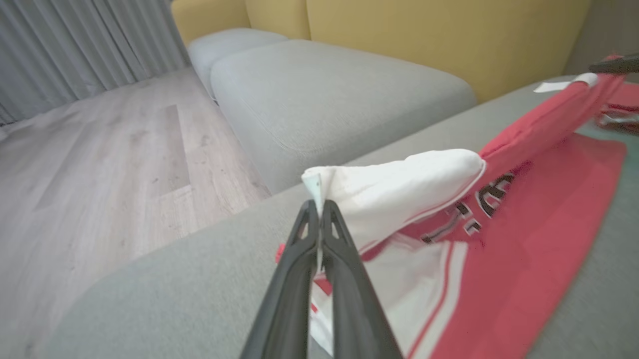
Which of the wooden floor near <100, 150> and the yellow backrest near <424, 40> is the camera farther from?
A) the wooden floor
B) the yellow backrest
A)
how far is it the yellow backrest near <424, 40> to the spot at <173, 237>
A) 103.3 centimetres
B) 217.2 centimetres
A)
What's the camera depth reading for the spot at <281, 33>?
A) 288.4 centimetres
B) 504.8 centimetres
C) 164.8 centimetres
D) 883.3 centimetres
C)
